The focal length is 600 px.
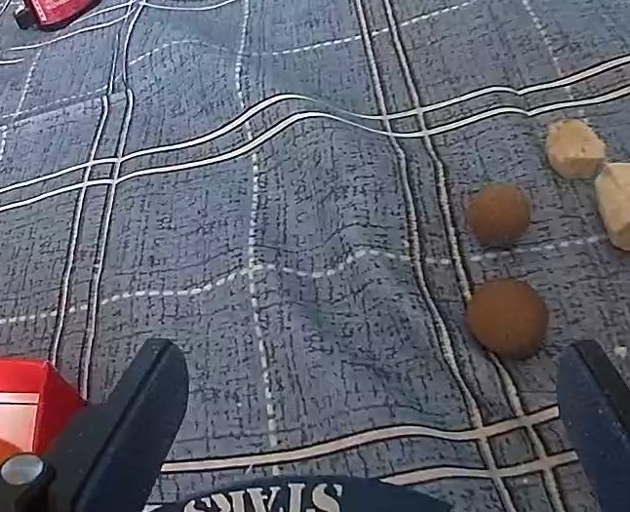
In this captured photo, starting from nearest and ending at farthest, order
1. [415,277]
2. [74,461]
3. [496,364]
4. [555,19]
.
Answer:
[74,461] < [496,364] < [415,277] < [555,19]

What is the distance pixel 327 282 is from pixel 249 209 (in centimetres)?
5.0

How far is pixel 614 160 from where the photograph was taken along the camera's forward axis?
0.222m

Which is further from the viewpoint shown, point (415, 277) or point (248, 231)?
point (248, 231)

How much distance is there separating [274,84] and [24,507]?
23.5 centimetres

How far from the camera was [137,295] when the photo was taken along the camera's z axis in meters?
0.229

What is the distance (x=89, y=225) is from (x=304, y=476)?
0.495ft

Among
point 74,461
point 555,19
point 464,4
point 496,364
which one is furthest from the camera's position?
point 464,4

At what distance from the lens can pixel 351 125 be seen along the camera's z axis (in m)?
0.248

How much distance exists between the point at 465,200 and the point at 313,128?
70 millimetres

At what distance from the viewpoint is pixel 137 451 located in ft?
0.296

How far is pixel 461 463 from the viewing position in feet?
0.542

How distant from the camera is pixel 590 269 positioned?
19.6 cm

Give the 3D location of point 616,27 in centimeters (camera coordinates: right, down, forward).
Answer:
(14.7, -11.0, 25.3)

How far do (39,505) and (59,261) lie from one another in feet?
0.643

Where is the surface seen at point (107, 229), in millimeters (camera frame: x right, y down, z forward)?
(-93, -10, 258)

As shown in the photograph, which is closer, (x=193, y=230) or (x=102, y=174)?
(x=193, y=230)

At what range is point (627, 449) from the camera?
0.252 ft

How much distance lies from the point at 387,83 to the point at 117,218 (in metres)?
0.141

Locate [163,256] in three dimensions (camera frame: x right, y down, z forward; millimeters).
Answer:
(-62, 1, 241)

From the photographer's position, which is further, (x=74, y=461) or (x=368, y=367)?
(x=368, y=367)

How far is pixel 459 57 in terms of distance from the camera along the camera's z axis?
277 millimetres

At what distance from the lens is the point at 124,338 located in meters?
0.218
